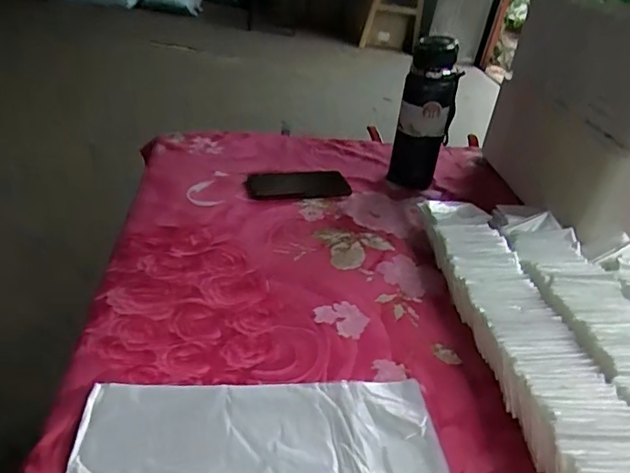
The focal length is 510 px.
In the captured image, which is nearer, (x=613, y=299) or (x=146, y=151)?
(x=613, y=299)

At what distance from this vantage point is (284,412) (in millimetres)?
468

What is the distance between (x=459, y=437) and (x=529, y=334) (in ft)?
0.45

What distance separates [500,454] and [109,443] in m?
0.34

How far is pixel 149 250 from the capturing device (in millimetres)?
651

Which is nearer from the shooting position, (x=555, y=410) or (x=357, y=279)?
(x=555, y=410)

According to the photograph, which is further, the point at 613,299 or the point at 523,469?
the point at 613,299

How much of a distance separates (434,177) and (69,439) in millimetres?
661

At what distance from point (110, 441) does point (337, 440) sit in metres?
0.19

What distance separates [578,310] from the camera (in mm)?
552

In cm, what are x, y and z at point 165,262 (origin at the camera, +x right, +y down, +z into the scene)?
(-18.4, 3.2, 63.1)

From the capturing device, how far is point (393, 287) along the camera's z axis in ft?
2.09

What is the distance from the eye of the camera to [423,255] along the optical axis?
70.6 cm

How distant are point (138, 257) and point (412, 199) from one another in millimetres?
430

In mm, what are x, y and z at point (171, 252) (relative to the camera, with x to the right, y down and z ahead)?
(-182, 21, 649)

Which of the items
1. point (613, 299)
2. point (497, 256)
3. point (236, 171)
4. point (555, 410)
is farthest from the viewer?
point (236, 171)

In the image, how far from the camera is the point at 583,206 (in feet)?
2.30

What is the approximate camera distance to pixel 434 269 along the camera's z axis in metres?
0.69

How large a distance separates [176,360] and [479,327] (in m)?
0.32

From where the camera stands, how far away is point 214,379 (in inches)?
19.50

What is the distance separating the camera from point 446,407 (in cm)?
50.1

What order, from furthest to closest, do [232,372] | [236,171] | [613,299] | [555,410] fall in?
[236,171] → [613,299] → [232,372] → [555,410]

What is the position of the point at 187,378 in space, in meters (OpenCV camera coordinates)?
(-0.123, 0.137, 0.494)
